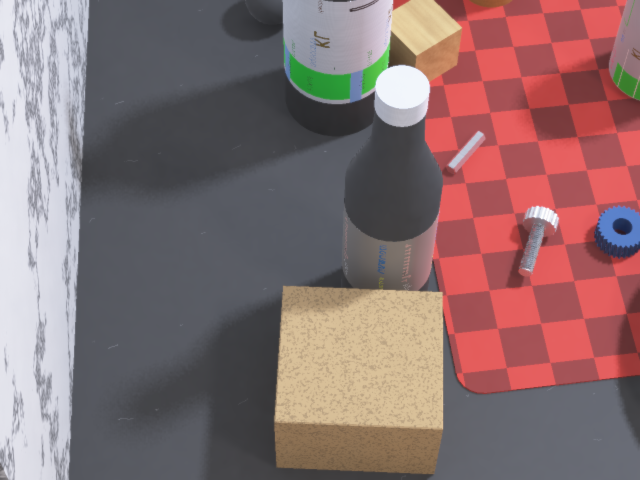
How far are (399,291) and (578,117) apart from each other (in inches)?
9.76

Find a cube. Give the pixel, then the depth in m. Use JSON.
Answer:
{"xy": [424, 38], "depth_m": 1.043}

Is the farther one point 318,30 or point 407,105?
point 318,30

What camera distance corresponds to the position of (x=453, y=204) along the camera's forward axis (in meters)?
1.02

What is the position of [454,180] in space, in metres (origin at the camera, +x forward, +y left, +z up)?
(1.030, -0.098, 0.043)

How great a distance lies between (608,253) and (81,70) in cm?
40.8

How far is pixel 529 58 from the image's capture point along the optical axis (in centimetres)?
108.9

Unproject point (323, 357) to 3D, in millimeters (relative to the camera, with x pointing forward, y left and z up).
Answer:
(876, -2, -73)

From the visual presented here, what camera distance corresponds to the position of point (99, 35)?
1.10m

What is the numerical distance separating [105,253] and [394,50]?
0.26 m

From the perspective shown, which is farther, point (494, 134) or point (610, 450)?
point (494, 134)

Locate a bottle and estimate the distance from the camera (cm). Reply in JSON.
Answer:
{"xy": [392, 192], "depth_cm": 83.6}

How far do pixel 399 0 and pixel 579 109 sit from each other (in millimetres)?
170

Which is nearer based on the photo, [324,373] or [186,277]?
[324,373]

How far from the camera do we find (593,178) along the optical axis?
103.2 centimetres

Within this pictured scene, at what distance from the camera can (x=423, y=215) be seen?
0.85 metres

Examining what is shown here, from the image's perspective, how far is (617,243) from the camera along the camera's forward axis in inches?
38.78

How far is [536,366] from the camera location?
0.95 m

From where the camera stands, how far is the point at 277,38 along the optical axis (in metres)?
1.10
